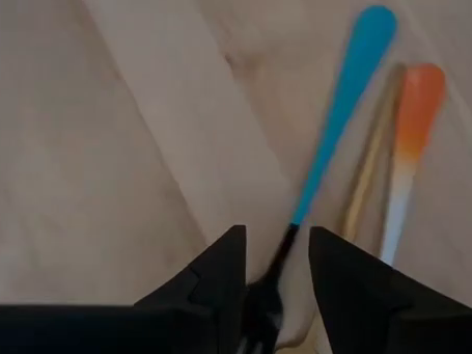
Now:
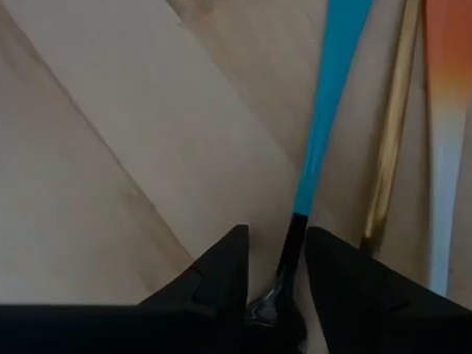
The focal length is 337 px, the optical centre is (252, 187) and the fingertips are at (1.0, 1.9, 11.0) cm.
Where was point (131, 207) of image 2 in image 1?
[167, 199]
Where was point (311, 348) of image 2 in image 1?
[286, 322]
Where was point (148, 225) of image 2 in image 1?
[178, 215]
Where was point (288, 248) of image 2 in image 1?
[283, 248]
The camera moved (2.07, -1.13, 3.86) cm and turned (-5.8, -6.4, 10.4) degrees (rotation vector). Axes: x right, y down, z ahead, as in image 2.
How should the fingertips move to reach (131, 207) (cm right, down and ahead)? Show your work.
Match in image 1: (167, 199)
Lens distortion: small
With the camera's turn undone = (167, 199) rotated by (5.8, 6.4, -10.4) degrees = (206, 177)
Parallax in x = 206 - 131 = 75 px
Pixels from centre = 206 - 252 = -46 px
Depth = (focal length * move right - pixels from centre * move ahead) / parallax = (337 * 2.07 - (-46) * 3.86) / 75 = (697.59 - (-177.56)) / 75 = 875.15 / 75 = 11.7 cm
Right of the camera = (x - centre x) * depth / focal length = (131 - 252) * 11.7 / 337 = -4.2 cm
Down from the camera = (y - centre y) * depth / focal length = (207 - 187) * 11.7 / 337 = 0.7 cm
From the fingertips = (right, down, depth) - fingertips = (-4.2, 0.7, 11.7) - (1.0, 1.9, 11.0) = (-5.2, -1.2, 0.7) cm
Would the fingertips close on that exact spot? no
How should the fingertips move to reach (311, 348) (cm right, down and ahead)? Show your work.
Match in image 1: (286, 322)
Lens distortion: small
With the camera's turn undone = (286, 322) rotated by (5.8, 6.4, -10.4) degrees = (343, 275)
Parallax in y = 275 - 348 = -73 px
Pixels from centre = 275 - 187 = 88 px
Depth = (focal length * move down - pixels from centre * move ahead) / parallax = (337 * (-1.13) - 88 * 3.86) / (-73) = (-380.81 - 339.68) / (-73) = -720.49 / (-73) = 9.9 cm
Right of the camera = (x - centre x) * depth / focal length = (311 - 252) * 9.9 / 337 = 1.7 cm
Down from the camera = (y - centre y) * depth / focal length = (348 - 187) * 9.9 / 337 = 4.7 cm
From the fingertips = (right, down, depth) - fingertips = (1.7, 4.7, 9.9) - (1.0, 1.9, 11.0) = (0.7, 2.8, -1.1) cm
Would the fingertips close on that exact spot? no
